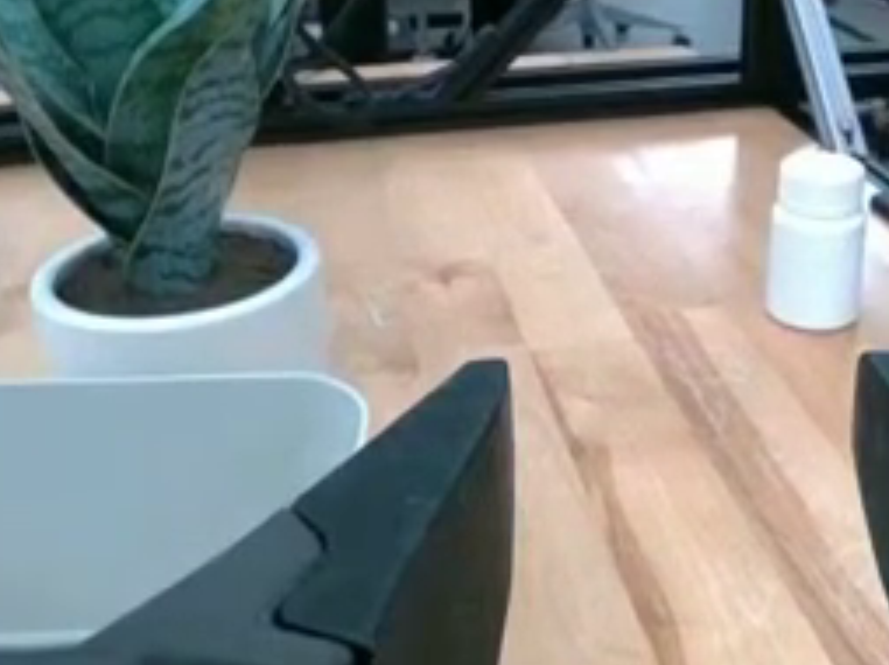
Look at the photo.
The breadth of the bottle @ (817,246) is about 3.8 cm.
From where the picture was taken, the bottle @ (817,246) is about 47.9 cm away.
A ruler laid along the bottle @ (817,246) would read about 7.8 cm.
